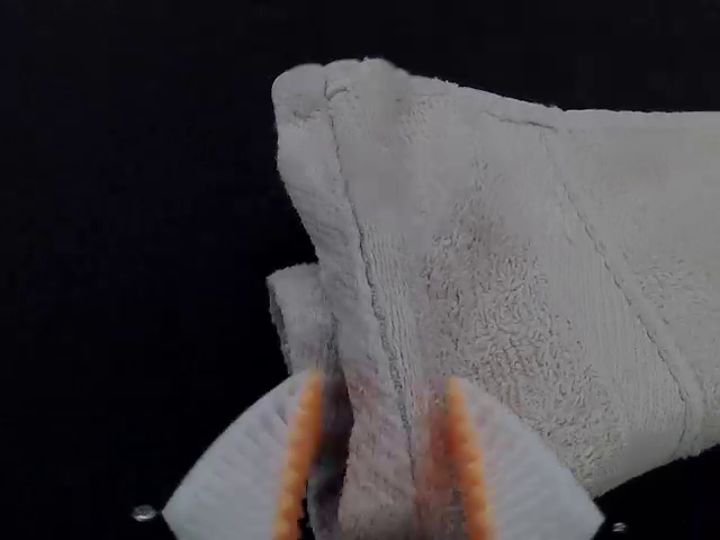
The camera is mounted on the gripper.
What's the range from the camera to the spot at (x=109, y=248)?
6.4 inches.
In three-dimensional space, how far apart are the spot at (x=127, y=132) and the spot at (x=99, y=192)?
0.9 inches.
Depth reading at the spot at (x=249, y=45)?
7.8 inches.
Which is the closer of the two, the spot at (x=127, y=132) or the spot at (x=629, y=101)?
The spot at (x=127, y=132).
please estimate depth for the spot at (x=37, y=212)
6.3 inches.
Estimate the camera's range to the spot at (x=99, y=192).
6.5 inches.
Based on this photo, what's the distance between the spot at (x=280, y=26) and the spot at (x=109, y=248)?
4.0 inches.
